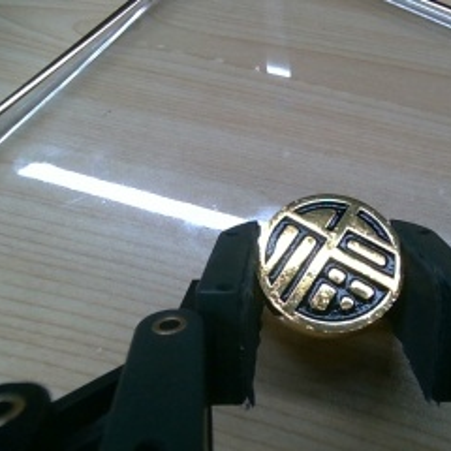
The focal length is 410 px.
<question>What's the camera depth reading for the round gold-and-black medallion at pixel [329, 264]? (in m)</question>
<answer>0.086</answer>
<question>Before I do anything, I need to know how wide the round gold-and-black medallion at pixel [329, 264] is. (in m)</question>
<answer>0.029</answer>
